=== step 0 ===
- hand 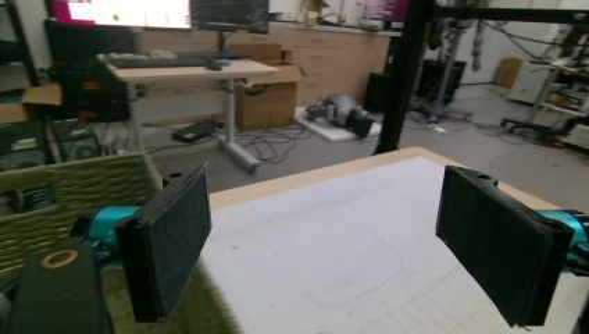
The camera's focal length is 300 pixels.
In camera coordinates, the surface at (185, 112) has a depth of 189 cm.
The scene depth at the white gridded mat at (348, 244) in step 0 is 42 cm.
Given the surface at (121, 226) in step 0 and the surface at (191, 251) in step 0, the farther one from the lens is the surface at (191, 251) in step 0.
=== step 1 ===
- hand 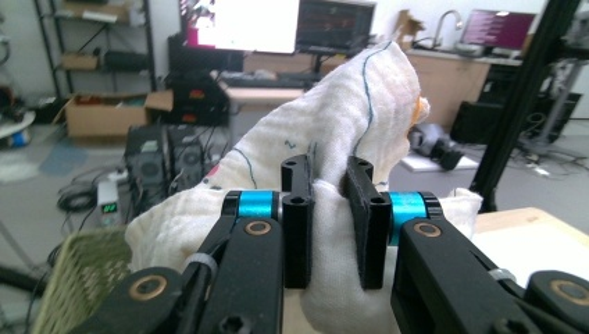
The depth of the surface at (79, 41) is 245 cm.
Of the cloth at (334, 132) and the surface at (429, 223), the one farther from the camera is the cloth at (334, 132).
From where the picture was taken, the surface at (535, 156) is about 297 cm away.
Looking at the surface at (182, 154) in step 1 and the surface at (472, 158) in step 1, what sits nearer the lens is the surface at (182, 154) in step 1.
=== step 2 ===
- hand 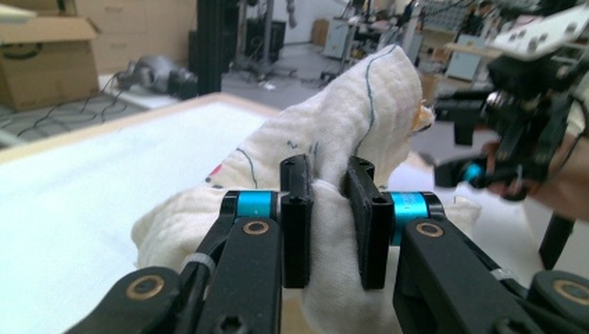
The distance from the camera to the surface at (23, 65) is 176 cm.
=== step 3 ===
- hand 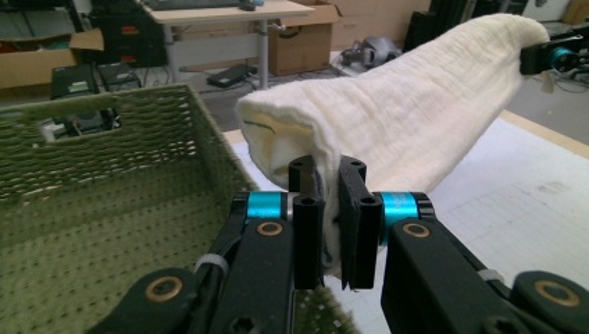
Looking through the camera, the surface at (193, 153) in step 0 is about 209 cm away.
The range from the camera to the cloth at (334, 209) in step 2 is 9 cm.
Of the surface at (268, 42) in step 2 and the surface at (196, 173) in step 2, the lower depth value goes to the surface at (196, 173) in step 2.
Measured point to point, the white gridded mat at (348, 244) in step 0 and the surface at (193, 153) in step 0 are 185 cm apart.
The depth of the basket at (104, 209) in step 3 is 36 cm.
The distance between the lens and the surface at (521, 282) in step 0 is 7 cm.
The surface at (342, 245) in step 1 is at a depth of 9 cm.
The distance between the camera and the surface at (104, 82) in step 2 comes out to 233 cm.
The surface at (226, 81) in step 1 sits 160 cm from the camera.
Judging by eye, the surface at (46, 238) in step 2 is 23 cm from the camera.
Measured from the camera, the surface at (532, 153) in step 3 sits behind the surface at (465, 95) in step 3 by 31 cm.
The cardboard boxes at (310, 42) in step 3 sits 248 cm from the camera.
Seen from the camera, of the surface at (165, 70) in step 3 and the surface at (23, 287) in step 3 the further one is the surface at (165, 70) in step 3.
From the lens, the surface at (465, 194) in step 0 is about 9 cm away.
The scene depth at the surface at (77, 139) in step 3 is 36 cm.
